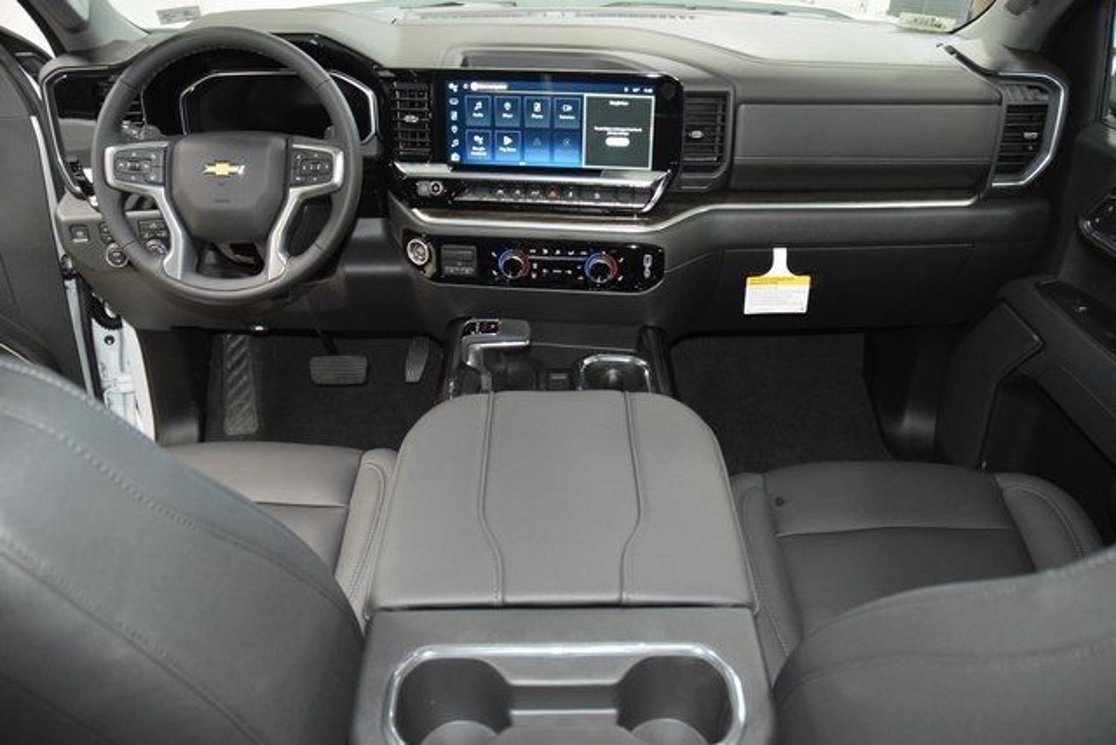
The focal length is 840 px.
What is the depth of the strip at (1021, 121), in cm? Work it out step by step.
Edges: (1004, 49), (1004, 190)
Physical size ≈ 22.6 cm
Size in pixels = 190 - 49 = 141 px
Distance = focal length × physical size / size in pixels = 840 × 22.6 / 141 = 134.6 cm
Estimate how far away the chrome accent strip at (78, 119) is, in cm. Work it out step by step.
Edges: (86, 66), (86, 200)
Physical size ≈ 21.0 cm
Size in pixels = 200 - 66 = 134 px
Distance = focal length × physical size / size in pixels = 840 × 21.0 / 134 = 131.6 cm
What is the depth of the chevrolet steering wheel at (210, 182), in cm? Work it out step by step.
Edges: (226, 25), (226, 305)
Physical size ≈ 39.9 cm
Size in pixels = 305 - 25 = 280 px
Distance = focal length × physical size / size in pixels = 840 × 39.9 / 280 = 119.7 cm
